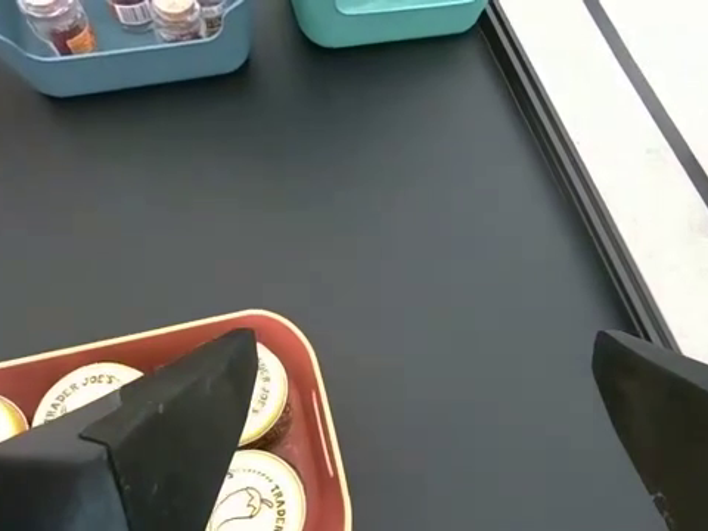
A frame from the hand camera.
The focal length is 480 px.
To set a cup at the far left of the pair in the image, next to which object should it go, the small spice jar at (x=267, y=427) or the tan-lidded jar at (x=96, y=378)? the tan-lidded jar
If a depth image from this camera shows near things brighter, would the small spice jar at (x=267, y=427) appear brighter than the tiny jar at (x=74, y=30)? yes
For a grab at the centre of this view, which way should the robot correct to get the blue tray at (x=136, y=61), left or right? left
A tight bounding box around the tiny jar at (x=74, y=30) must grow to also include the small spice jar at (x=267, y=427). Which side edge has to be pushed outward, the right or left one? right
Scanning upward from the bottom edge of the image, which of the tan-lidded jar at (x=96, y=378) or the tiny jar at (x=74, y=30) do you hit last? the tiny jar
